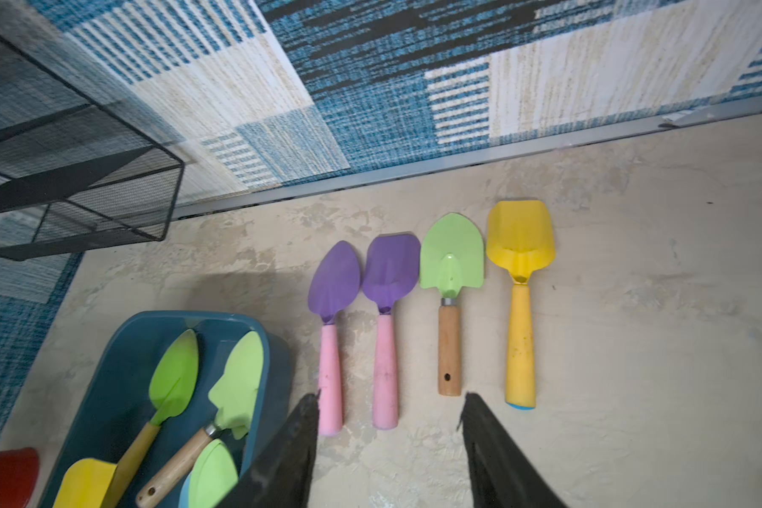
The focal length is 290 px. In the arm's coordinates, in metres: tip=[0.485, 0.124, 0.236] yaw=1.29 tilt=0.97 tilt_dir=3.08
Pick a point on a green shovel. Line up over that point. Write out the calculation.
Green shovel: at (451, 255)
Going straight down, the gripper lands at: (460, 413)
Offset right in the picture: about 0.007 m (measured parallel to the ground, though from here the point appears left of the landing spot)
Offset up in the picture: about 0.148 m
Picture right, in the arm's axes = (cos(yaw), sin(yaw)) = (cos(1.29), sin(1.29)) = (0.277, 0.961)
Picture up, in the arm's axes = (-sin(yaw), cos(yaw)) = (-0.961, 0.277)
Move = offset right * picture right + offset up * picture up = 0.007 * (0.277, 0.961) + 0.148 * (-0.961, 0.277) = (-0.140, 0.048) m
Goal = tip + move = (0.485, 0.124) + (-0.140, 0.048) = (0.345, 0.172) m
Distance to move = sqrt((-0.140)^2 + 0.048^2) = 0.148 m
Lined up before moving (within 0.02 m)? 0.148 >= 0.02, so no
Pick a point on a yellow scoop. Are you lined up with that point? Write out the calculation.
Yellow scoop: at (519, 234)
Going straight down, the gripper lands at: (460, 413)
Offset right in the picture: about 0.080 m
Offset up in the picture: about 0.156 m
Picture right, in the arm's axes = (cos(yaw), sin(yaw)) = (cos(1.29), sin(1.29)) = (0.277, 0.961)
Picture up, in the arm's axes = (-sin(yaw), cos(yaw)) = (-0.961, 0.277)
Move = offset right * picture right + offset up * picture up = 0.080 * (0.277, 0.961) + 0.156 * (-0.961, 0.277) = (-0.128, 0.120) m
Goal = tip + move = (0.485, 0.124) + (-0.128, 0.120) = (0.357, 0.244) m
Distance to move = sqrt((-0.128)^2 + 0.120^2) = 0.175 m
Lined up (within 0.02 m)? 0.175 >= 0.02, so no
